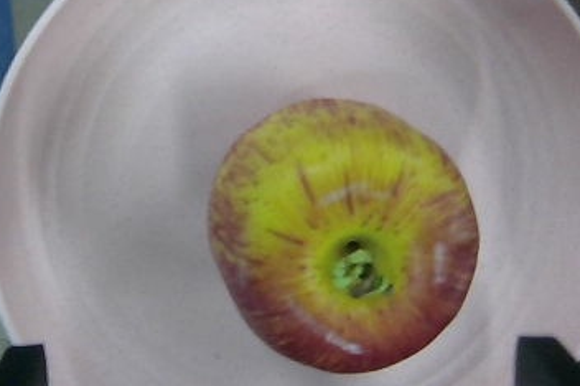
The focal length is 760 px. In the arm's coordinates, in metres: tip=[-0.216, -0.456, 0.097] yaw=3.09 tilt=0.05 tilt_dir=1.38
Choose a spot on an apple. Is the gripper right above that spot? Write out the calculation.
Apple: pixel (345, 226)
Where the gripper would land: (266, 303)
Gap right in the picture ≈ 0.019 m
Gap up in the picture ≈ 0.018 m
Picture right, in the arm's axes = (cos(yaw), sin(yaw)) = (cos(3.09), sin(3.09)) = (-0.999, 0.052)
Picture up, in the arm's axes = (-sin(yaw), cos(yaw)) = (-0.052, -0.999)
Move = gap right × picture right + gap up × picture up = 0.019 × (-0.999, 0.052) + 0.018 × (-0.052, -0.999) = (-0.020, -0.017) m
Target = tip + move = (-0.216, -0.456) + (-0.020, -0.017) = (-0.236, -0.473) m
Distance to move = √((-0.020)² + (-0.017)²) = 0.026 m
Lined up (within 0.02 m)? 0.026 ≥ 0.02, so no
